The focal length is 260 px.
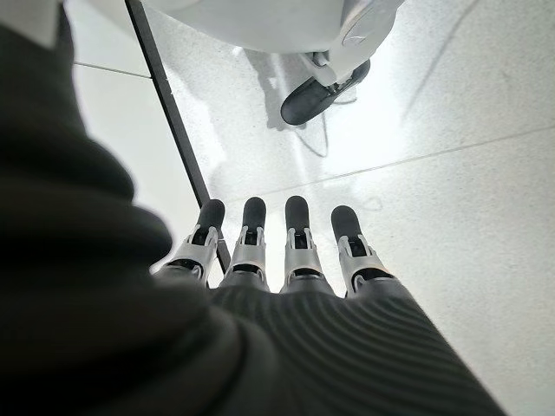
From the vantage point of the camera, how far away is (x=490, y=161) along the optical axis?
463 millimetres

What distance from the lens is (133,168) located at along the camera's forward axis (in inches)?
15.86

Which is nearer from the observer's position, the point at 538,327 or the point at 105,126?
the point at 105,126

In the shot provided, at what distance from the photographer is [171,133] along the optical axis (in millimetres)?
507

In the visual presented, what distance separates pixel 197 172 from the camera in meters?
0.58

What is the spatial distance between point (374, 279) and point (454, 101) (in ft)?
1.72

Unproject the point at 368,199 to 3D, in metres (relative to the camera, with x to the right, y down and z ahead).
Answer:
(0.238, -0.021, 0.544)

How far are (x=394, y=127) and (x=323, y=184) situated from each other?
16.7cm

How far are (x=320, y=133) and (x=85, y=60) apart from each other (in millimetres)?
410

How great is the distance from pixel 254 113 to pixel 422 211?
0.40 metres

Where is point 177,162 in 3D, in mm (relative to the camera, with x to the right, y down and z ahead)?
(-153, -93, 508)

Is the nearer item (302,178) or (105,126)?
(105,126)

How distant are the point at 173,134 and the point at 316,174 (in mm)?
307

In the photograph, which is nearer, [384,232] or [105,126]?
[105,126]

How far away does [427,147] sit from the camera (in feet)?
1.59

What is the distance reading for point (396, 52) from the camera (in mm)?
450

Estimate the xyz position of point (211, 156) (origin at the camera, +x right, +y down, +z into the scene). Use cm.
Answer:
(-10.3, -12.6, 60.5)

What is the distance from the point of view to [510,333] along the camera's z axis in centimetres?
54.7

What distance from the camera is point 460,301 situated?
0.56m

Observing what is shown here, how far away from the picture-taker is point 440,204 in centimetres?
50.9

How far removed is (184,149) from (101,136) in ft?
0.69
